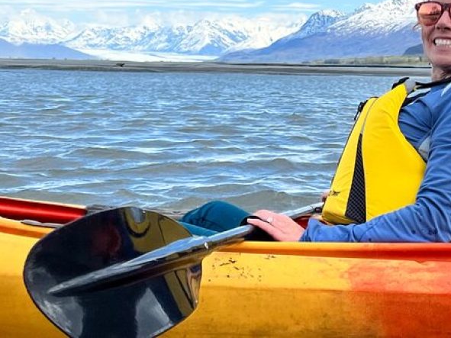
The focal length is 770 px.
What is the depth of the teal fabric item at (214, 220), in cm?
333.2
